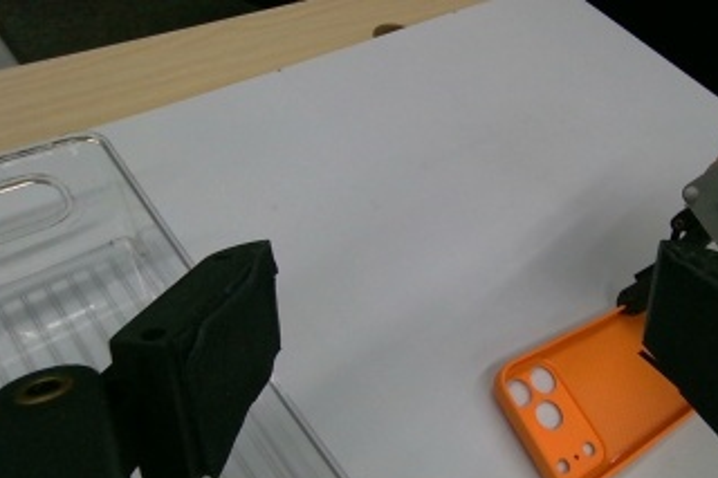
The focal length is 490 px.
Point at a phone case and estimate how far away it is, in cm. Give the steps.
Location: (588, 405)
Endpoints: (561, 338), (625, 466)
Size in the image = √((625 - 561)² + (466 - 338)²) = 143 px
Actual size ≈ 7.7 cm
Distance = focal length · actual size / size in the image = 490 · 7.7 / 143 = 26.4 cm
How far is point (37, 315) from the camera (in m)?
0.232
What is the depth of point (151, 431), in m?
0.069
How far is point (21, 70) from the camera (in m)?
0.333
